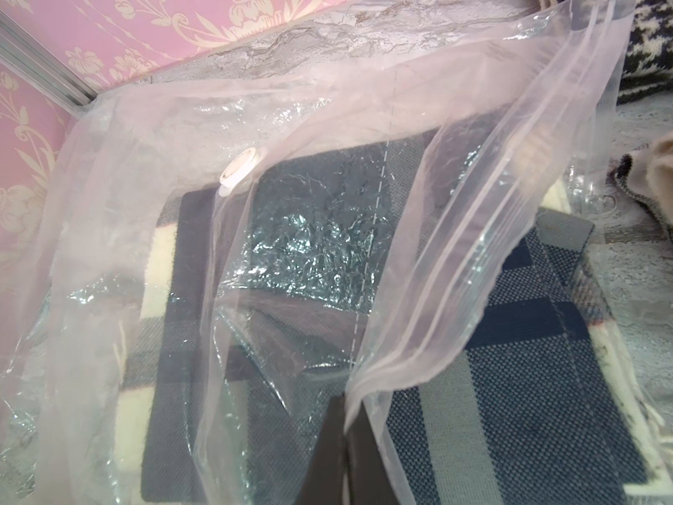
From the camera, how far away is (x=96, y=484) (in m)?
0.25

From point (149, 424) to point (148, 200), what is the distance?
0.23m

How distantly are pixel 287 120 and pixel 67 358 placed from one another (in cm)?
33.2

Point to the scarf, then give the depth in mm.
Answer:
(513, 394), 155 mm

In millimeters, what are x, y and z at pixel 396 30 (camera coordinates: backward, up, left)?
(-335, 251, -73)

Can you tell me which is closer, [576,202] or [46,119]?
[576,202]

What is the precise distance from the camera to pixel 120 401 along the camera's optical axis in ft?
0.86

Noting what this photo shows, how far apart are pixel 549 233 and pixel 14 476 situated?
1.627ft

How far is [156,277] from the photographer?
292 mm

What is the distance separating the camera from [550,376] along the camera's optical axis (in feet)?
0.50

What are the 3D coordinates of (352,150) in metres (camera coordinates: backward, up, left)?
(-0.254, 0.086, -0.015)

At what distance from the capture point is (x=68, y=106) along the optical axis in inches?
18.63

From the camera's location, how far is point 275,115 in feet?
1.11

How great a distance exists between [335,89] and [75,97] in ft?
1.49

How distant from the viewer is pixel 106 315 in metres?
0.31

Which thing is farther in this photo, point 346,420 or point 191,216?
point 191,216

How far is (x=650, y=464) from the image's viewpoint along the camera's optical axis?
0.456ft

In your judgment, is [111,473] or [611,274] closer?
[611,274]
